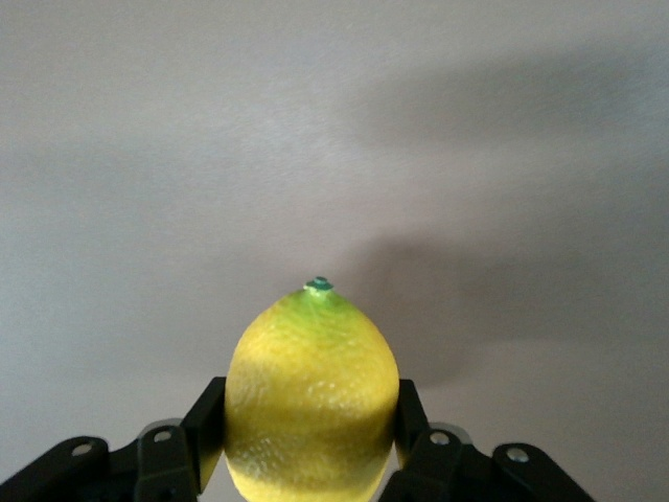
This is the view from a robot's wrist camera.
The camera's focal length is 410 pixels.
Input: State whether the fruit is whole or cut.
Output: Whole
Input: what depth is the surface at <32, 59> at
No need to be exact.
Output: 8 inches
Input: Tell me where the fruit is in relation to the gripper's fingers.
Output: The lemon is between the two black gripper fingers.
Input: Estimate, in the real 3D scene, the distance from the surface at <564, 120> to the lemon at <313, 402>. No need to be exact.
Output: 6 inches
Input: is the surface at <564, 120> nearer to camera compared to the surface at <283, 320>
Return a boolean.
Output: False
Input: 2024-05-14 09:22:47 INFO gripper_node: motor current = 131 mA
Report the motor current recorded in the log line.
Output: 131 mA
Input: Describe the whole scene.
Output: A yellow lemon with a greenish top sits between two black gripper fingers at the bottom of the view. Behind it is a plain grey surface with soft, blurry shadows, and nothing else stands out.
